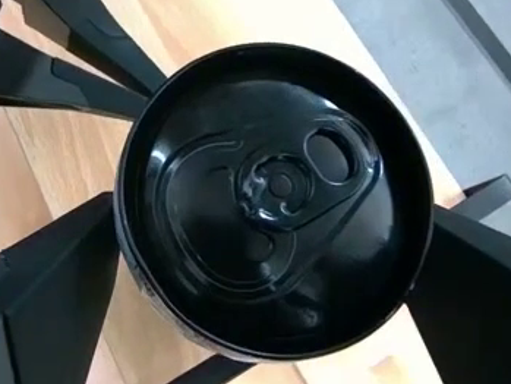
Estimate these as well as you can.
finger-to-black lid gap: 2.4 cm
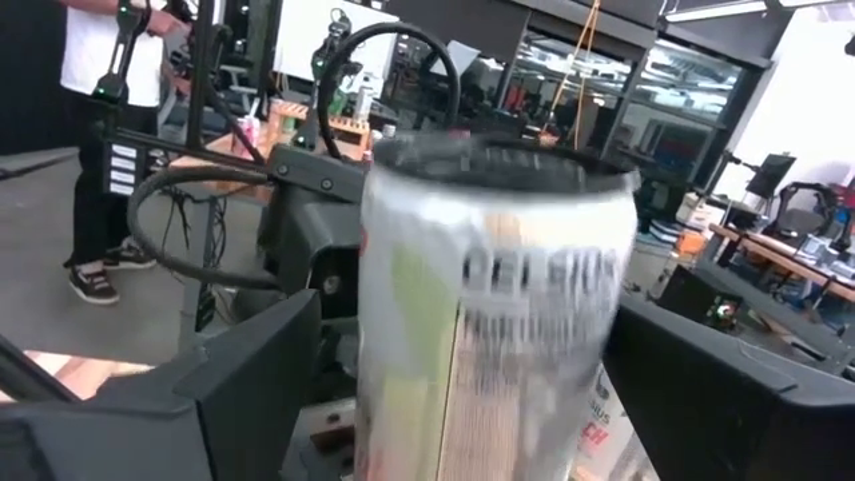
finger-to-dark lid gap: 4.1 cm
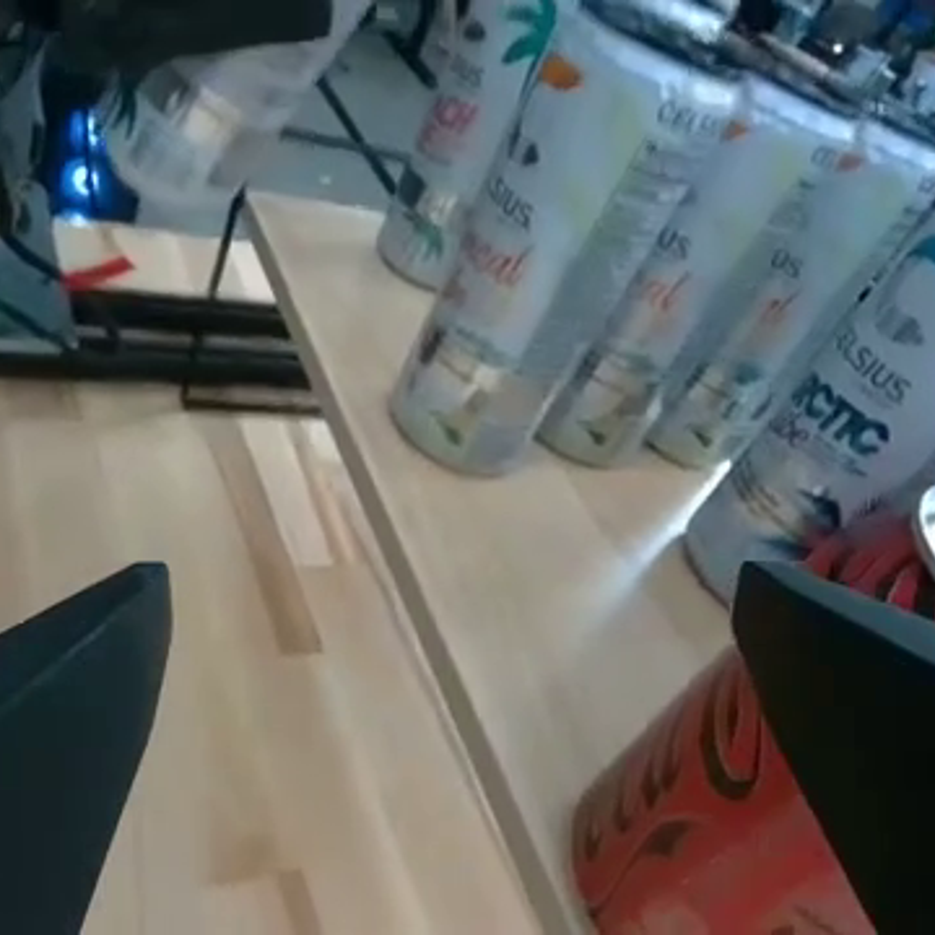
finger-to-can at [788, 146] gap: 22.2 cm
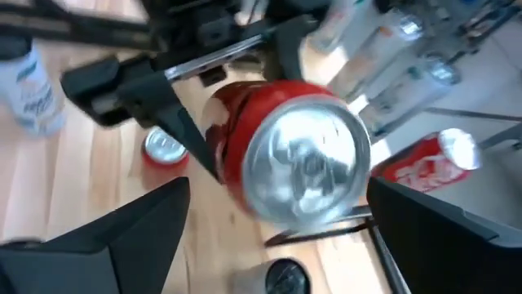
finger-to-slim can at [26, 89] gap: 37.3 cm
